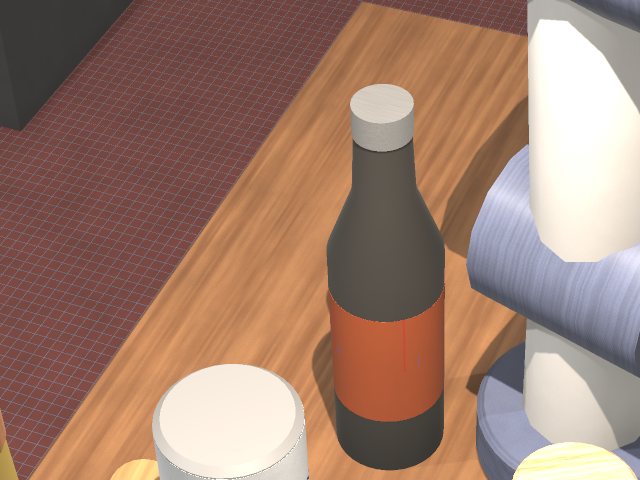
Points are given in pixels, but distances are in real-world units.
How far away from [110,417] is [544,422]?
0.817ft

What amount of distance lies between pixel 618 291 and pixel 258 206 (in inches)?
14.15

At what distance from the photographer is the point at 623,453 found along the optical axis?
0.924 metres

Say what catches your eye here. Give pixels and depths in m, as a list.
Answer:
- bottle (386,294): 0.877 m

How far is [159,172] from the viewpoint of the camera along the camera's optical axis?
2.596m

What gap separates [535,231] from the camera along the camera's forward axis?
0.848 meters

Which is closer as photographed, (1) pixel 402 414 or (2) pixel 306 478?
(2) pixel 306 478

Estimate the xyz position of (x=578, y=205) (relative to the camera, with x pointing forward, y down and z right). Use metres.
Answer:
(0.809, -0.016, 0.118)

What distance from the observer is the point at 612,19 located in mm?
719

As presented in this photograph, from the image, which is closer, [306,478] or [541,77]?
[541,77]

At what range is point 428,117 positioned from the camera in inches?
46.95

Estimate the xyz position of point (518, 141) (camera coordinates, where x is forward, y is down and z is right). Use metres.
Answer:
(1.170, -0.065, 0.131)

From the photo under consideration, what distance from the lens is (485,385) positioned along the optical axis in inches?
37.97

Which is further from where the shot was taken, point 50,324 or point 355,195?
point 50,324

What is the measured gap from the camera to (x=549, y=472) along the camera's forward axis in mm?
782

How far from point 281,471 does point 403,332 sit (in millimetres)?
102

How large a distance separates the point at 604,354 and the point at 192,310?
30.4cm

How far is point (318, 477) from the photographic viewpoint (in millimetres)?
966
